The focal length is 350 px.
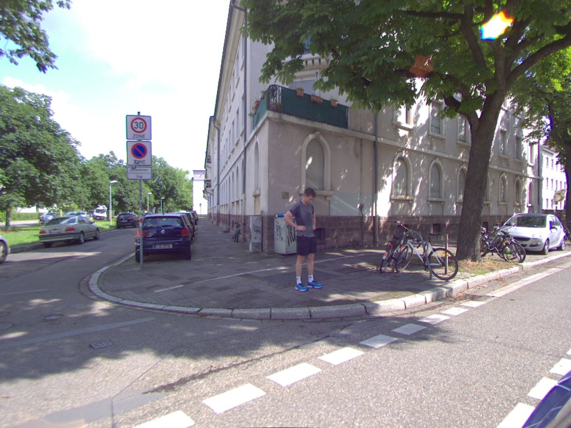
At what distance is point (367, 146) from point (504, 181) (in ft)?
49.5

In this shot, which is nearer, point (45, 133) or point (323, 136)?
point (323, 136)

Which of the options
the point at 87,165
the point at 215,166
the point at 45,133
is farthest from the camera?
the point at 215,166

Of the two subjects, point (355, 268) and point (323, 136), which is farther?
point (323, 136)

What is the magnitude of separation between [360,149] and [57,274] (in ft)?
33.8

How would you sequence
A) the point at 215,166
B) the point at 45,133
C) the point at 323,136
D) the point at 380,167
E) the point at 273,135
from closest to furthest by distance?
the point at 273,135 → the point at 323,136 → the point at 380,167 → the point at 45,133 → the point at 215,166

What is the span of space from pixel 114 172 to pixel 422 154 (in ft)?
134

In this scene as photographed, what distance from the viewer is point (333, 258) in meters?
9.89

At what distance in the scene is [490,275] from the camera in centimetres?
821

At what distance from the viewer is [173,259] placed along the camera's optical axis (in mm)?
11213

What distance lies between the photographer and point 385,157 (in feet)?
47.0

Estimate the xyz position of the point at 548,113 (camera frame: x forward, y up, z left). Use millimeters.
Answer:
(19343, 5243, -14299)

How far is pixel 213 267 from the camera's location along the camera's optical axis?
8722 millimetres

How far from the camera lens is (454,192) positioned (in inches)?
723

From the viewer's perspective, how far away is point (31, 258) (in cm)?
1144

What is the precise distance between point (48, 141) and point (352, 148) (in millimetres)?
19926

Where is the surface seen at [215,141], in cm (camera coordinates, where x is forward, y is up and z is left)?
(3697, 730, 730)

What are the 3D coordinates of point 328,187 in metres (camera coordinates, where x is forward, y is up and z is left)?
(12.13, 0.86, -1.48)

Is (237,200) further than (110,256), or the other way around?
(237,200)

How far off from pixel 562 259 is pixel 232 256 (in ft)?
35.7

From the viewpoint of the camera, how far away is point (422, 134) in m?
16.2

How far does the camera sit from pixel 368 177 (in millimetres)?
13612

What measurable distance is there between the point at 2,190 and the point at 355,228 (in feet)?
67.3
